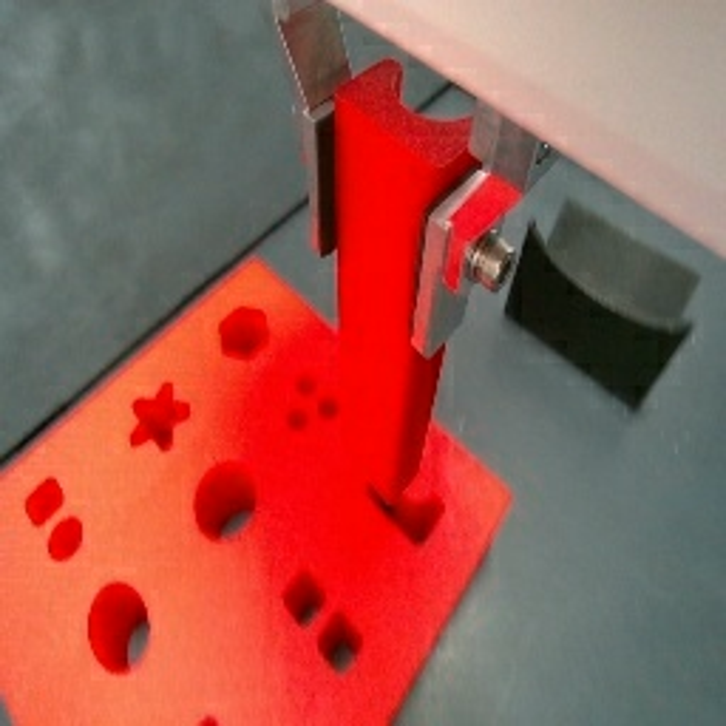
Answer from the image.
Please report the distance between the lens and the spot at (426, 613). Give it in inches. 9.0 in.
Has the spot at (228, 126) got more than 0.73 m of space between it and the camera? No.
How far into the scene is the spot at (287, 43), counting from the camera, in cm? 11.6 cm.
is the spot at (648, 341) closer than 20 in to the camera Yes.
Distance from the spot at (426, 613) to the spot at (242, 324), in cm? 20.0 cm.
